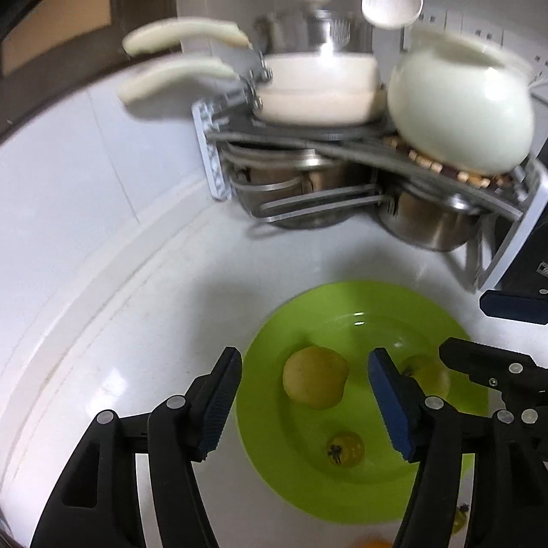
Query: Considering only width, is the yellow-green fruit seen at column 315, row 373 narrow enough to pass between fingers opened to 0.1 m?
A. Yes
B. No
Result: A
Query: where is the yellow-green fruit seen at column 315, row 373 relative to the lime-green plate seen at column 350, row 318 in camera left/right, up/down, forward/back terms?
A. left: 0.036 m / down: 0.028 m / back: 0.072 m
B. left: 0.036 m / up: 0.028 m / back: 0.072 m
C. right: 0.036 m / down: 0.028 m / back: 0.072 m
D. right: 0.036 m / up: 0.028 m / back: 0.072 m
Result: A
